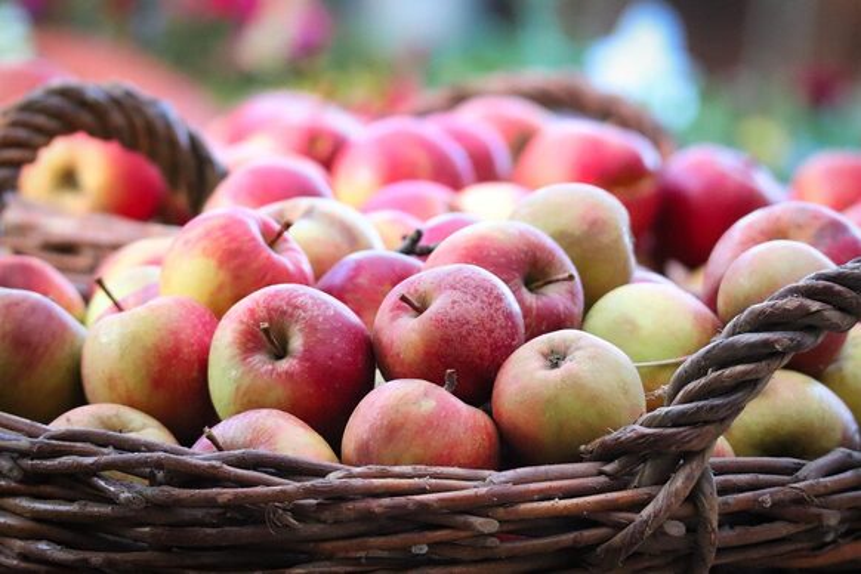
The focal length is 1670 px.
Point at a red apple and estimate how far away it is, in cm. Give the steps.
Location: (292, 358)
Edges: (212, 345), (373, 370)
Apparent size = √((373 − 212)² + (370 − 345)²) = 163 px
Real size ≈ 7.3 cm
Depth = focal length × real size ÷ apparent size = 1670 × 7.3 ÷ 163 = 74.8 cm
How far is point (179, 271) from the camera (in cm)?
80.0
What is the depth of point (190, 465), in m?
0.672
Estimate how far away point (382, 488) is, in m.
0.669
